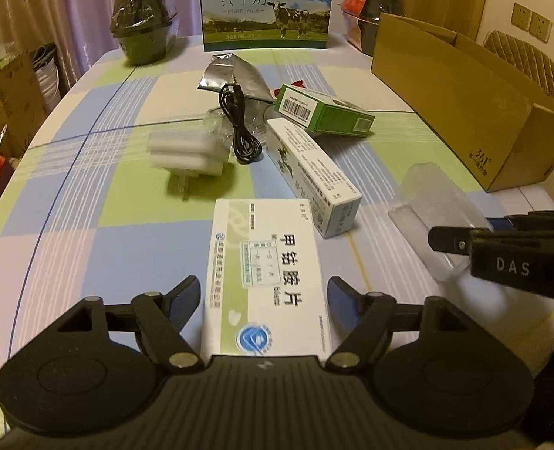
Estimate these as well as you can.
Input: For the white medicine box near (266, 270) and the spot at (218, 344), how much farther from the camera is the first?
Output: 1.1 inches.
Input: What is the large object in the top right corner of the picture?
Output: It is a brown cardboard box.
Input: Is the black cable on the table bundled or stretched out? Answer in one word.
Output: Bundled
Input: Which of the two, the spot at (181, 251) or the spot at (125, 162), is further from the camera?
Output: The spot at (125, 162).
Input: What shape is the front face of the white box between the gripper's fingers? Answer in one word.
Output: Rectangular
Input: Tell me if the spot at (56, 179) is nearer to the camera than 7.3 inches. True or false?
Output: False.
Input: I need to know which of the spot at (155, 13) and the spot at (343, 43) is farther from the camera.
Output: The spot at (343, 43).
